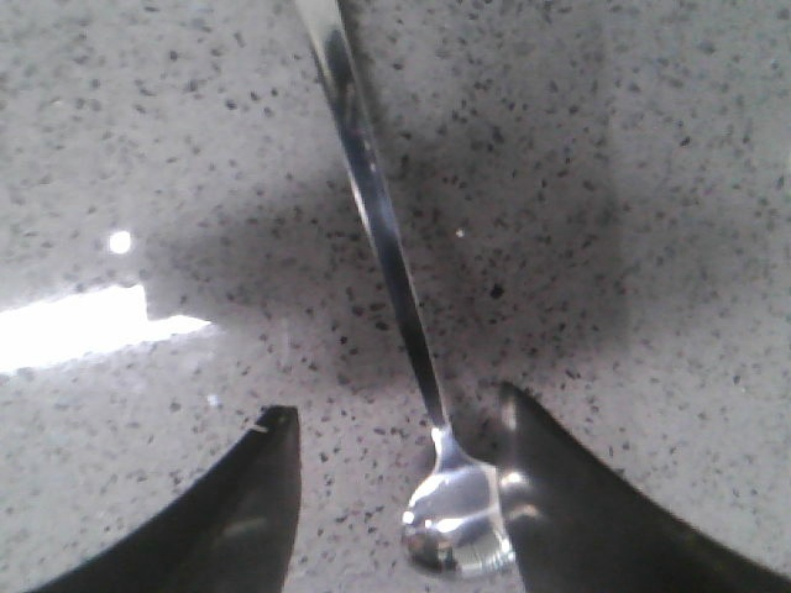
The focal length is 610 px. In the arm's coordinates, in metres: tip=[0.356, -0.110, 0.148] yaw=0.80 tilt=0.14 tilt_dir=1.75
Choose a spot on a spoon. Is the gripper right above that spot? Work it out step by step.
Spoon: pixel (454, 536)
Going straight down, the gripper lands at: (392, 372)
Gap right in the picture ~ 0.014 m
Gap up in the picture ~ -0.046 m
Picture right, in the arm's axes = (cos(yaw), sin(yaw)) = (cos(0.80), sin(0.80)) = (0.697, 0.717)
Picture up, in the arm's axes = (-sin(yaw), cos(yaw)) = (-0.717, 0.697)
Move = gap right * picture right + gap up * picture up = 0.014 * (0.697, 0.717) + (-0.046) * (-0.717, 0.697) = (0.043, -0.022) m
New position = tip + move = (0.356, -0.110) + (0.043, -0.022) = (0.399, -0.132) m
Distance to move = sqrt(0.043**2 + (-0.022)**2) = 0.048 m
Lined up (within 0.02 m)? 0.048 >= 0.02, so no
